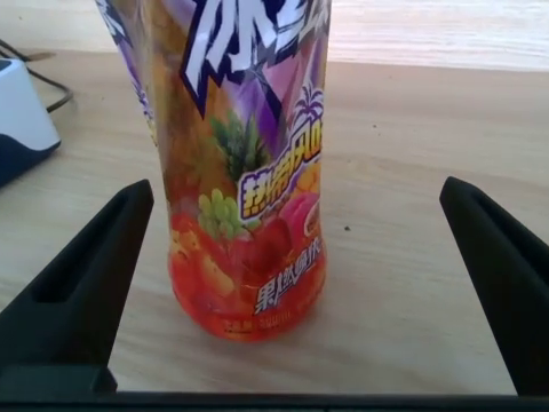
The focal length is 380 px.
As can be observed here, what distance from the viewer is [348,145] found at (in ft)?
0.92

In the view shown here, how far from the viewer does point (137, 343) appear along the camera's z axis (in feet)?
0.51

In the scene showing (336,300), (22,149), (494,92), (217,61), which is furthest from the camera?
(494,92)

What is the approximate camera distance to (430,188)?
0.757 ft

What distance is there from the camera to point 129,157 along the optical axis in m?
0.28

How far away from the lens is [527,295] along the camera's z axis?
0.260 feet

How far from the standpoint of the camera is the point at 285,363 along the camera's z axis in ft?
0.47

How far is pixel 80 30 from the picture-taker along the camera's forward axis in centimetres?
55.1

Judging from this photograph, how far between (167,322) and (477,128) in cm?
26.4

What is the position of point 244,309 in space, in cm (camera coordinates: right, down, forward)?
(-1.0, 3.5, 12.8)

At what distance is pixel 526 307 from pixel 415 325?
0.08 m

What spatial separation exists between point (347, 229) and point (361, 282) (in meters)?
0.04

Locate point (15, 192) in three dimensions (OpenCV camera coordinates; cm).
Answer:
(-17.7, -0.9, 25.4)

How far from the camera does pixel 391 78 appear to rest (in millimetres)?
386

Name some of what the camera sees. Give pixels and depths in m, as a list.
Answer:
- bottle [245,196]: 0.105 m

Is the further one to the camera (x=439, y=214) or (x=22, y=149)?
(x=22, y=149)

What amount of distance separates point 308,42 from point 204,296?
0.09 metres

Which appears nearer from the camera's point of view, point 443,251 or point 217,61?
point 217,61
